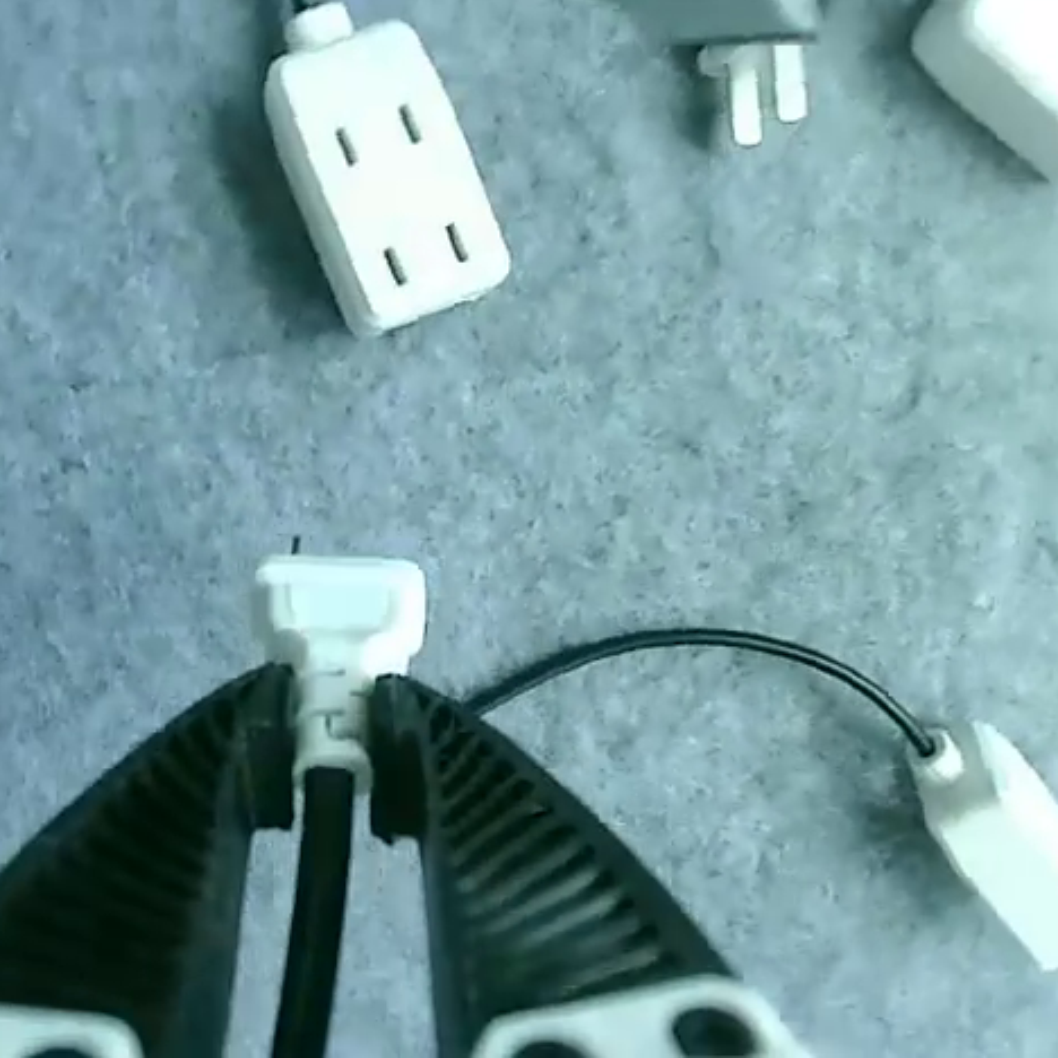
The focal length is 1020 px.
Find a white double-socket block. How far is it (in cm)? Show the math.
Pixel: (387, 172)
Endpoints: (295, 193), (460, 126)
Span in the image = √((460 - 295)² + (193 - 126)²) = 178 px
Physical span ≈ 3.1 cm
Depth = focal length × physical span / span in the image = 1020 × 3.1 / 178 = 17.8 cm
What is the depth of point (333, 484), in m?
0.20
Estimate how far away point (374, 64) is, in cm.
17.4
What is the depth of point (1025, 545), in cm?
23.7
